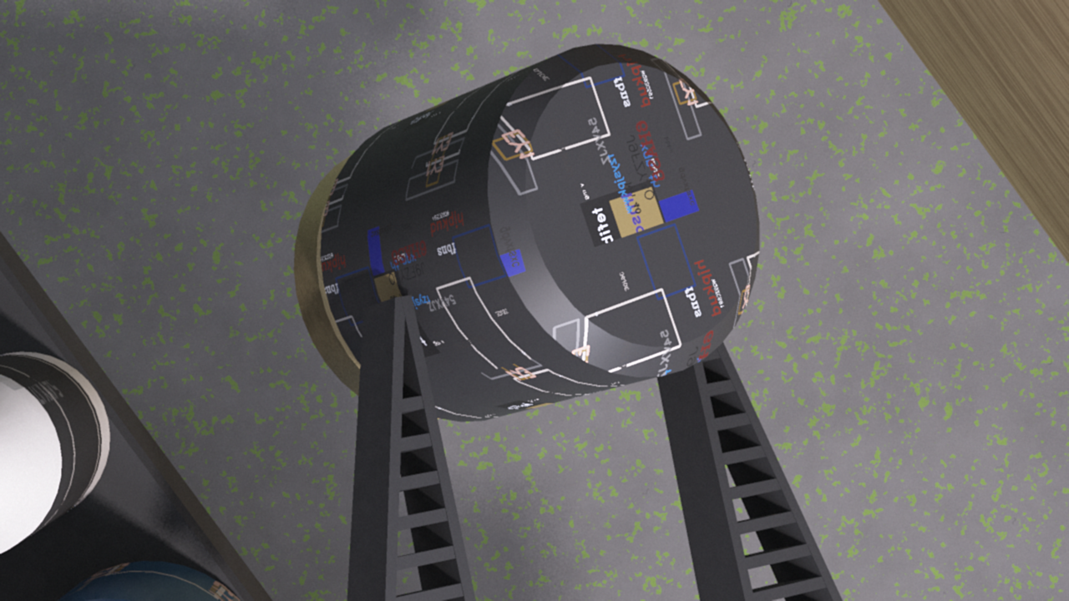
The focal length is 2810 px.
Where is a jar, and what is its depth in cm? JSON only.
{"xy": [539, 234], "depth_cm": 62.1}
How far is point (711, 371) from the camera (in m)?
0.704
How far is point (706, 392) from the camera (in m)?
0.695
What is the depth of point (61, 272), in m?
1.440
